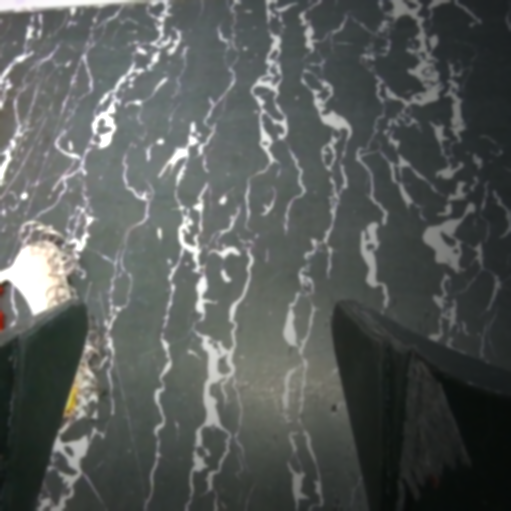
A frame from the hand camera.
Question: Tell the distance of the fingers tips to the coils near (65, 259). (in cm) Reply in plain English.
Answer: approx 24 centimeters

